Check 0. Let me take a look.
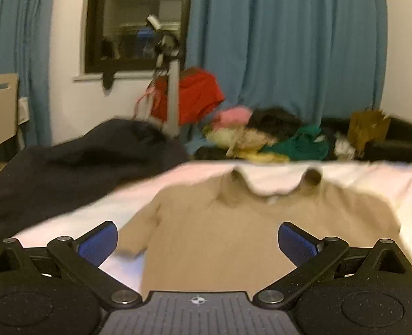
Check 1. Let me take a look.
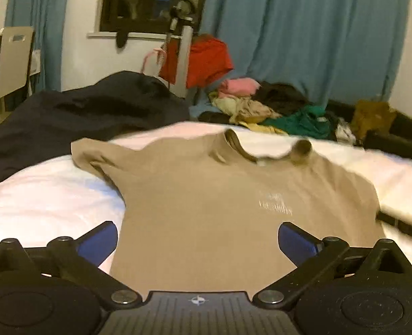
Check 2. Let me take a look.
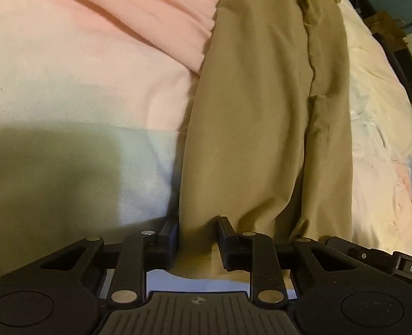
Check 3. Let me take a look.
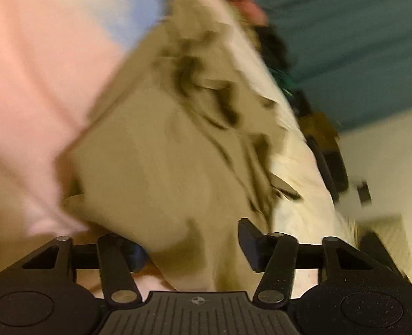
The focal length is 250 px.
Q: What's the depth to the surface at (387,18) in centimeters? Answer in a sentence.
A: The surface at (387,18) appears at a camera distance of 114.0 centimetres.
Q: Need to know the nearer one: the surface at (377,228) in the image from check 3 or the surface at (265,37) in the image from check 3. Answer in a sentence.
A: Of the two, the surface at (377,228) in the image from check 3 and the surface at (265,37) in the image from check 3, the one nearest the camera is the surface at (265,37) in the image from check 3.
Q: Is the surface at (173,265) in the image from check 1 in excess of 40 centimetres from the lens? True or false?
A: False
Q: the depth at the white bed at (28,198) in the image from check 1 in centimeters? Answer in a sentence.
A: The white bed at (28,198) in the image from check 1 lies at roughly 32.4 centimetres from the camera.
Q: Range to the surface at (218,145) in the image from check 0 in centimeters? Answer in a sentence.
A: Along the camera's viewing axis, the surface at (218,145) in the image from check 0 is 128.9 centimetres out.
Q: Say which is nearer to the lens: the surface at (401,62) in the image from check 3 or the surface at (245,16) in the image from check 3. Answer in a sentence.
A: Of the surface at (401,62) in the image from check 3 and the surface at (245,16) in the image from check 3, the one in front from the camera's view is the surface at (245,16) in the image from check 3.
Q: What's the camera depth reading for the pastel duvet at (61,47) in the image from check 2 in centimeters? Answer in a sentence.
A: From where the picture was taken, the pastel duvet at (61,47) in the image from check 2 is about 12.4 centimetres away.
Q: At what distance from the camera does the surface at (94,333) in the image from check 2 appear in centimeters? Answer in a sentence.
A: The camera sees the surface at (94,333) in the image from check 2 at a depth of 4.6 centimetres.
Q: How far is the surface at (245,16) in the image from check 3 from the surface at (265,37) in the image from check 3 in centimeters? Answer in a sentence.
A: The distance from the surface at (245,16) in the image from check 3 to the surface at (265,37) in the image from check 3 is 15.2 centimetres.
